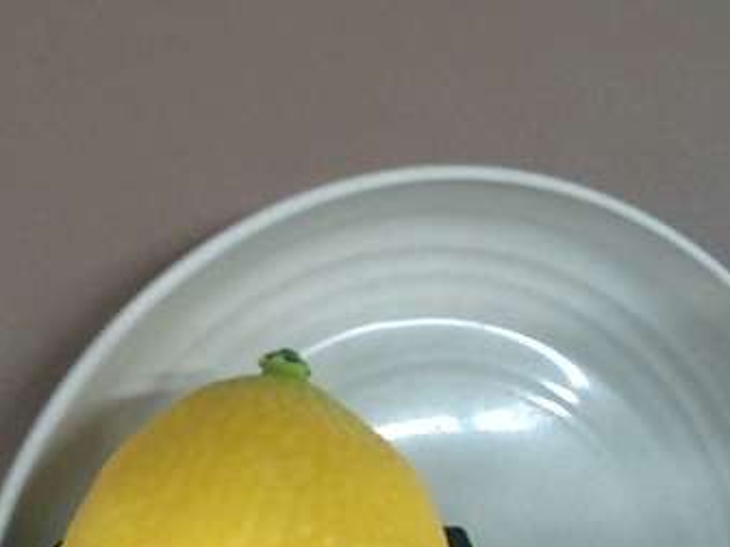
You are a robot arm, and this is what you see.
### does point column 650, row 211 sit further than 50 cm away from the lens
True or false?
False

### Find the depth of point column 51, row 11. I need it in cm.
About 17.1 cm

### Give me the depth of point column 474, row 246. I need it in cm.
About 17.5 cm

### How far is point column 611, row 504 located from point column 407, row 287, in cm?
About 6.5 cm

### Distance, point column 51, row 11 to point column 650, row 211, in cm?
About 14.6 cm

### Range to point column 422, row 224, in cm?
About 17.2 cm

